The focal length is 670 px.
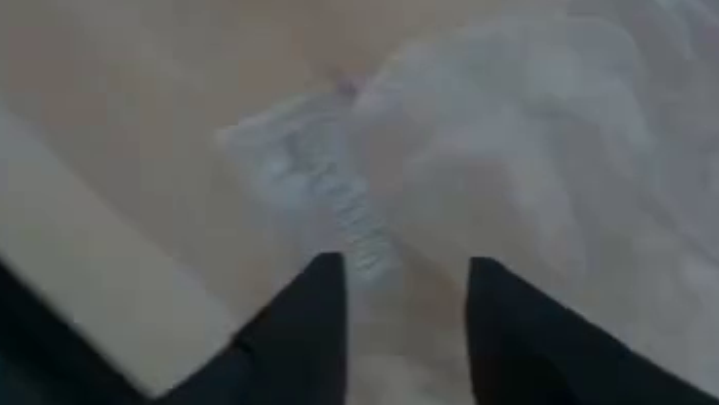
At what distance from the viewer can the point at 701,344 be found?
16.4cm

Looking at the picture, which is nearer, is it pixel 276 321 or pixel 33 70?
pixel 276 321

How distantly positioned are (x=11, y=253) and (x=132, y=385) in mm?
50

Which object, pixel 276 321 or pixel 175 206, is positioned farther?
pixel 175 206

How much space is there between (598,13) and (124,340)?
149mm

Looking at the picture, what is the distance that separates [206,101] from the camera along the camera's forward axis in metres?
0.177

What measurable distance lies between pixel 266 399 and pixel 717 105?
146 mm

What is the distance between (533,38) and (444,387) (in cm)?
9.1

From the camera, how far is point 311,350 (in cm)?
7.2

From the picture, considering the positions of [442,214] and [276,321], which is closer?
[276,321]

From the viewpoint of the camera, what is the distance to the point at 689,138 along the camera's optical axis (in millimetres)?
164

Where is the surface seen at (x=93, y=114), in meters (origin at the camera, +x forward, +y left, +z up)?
(0.180, 0.073, 0.024)

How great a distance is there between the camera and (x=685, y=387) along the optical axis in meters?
0.065

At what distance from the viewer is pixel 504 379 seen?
0.086 m

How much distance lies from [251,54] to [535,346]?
0.409 feet

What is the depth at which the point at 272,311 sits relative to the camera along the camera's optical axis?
0.269 ft

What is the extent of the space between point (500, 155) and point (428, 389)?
0.202 ft

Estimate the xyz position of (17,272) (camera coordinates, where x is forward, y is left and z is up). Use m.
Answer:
(0.182, 0.094, -0.019)

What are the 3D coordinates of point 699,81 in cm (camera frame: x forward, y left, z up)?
(16.4, -8.3, 3.0)

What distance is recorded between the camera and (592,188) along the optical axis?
167 mm

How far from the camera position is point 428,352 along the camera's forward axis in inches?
6.72
